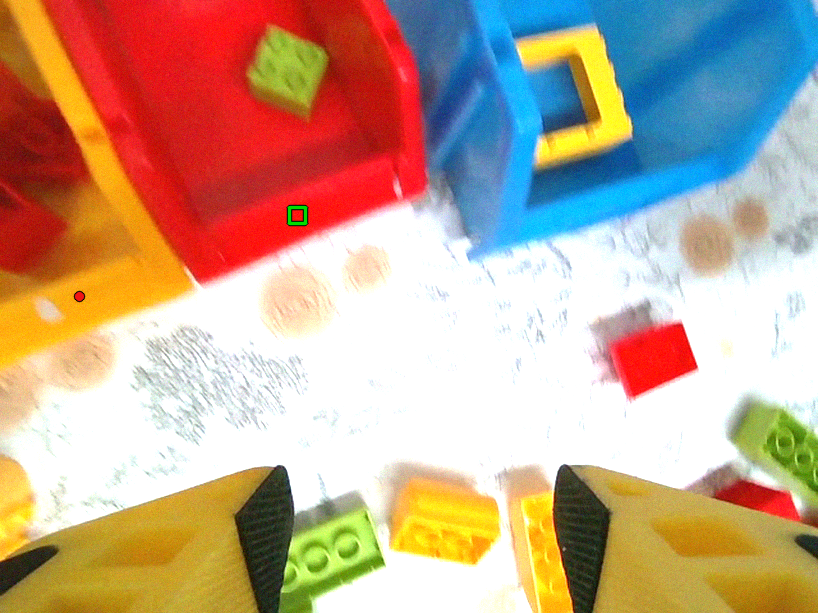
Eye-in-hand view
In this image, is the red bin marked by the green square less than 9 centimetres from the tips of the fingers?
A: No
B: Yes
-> A
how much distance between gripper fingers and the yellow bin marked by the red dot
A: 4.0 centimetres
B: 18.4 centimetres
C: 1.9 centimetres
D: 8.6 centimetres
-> B
